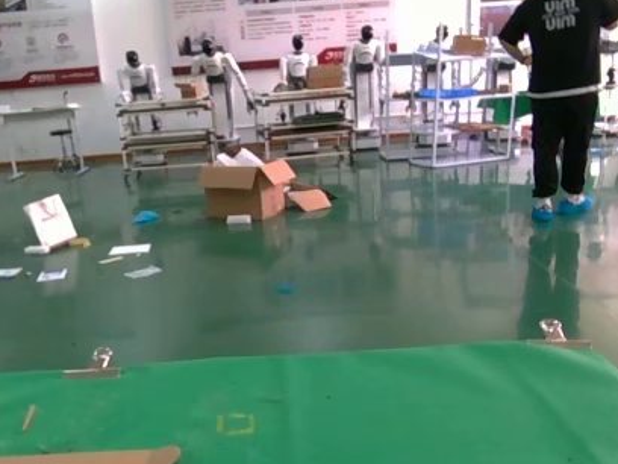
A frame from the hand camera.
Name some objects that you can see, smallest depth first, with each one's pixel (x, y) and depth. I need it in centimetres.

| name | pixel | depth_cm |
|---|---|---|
| metal binder clip | [100, 366] | 79.2 |
| open cardboard box | [259, 193] | 423.5 |
| white humanoid robot | [294, 65] | 637.6 |
| white humanoid robot | [362, 59] | 638.3 |
| white humanoid robot | [220, 68] | 640.6 |
| white humanoid robot | [137, 81] | 641.1 |
| metal rack cart | [453, 132] | 662.0 |
| metal rack cart | [302, 137] | 664.9 |
| metal rack cart | [141, 152] | 668.9 |
| black stool | [68, 161] | 686.6 |

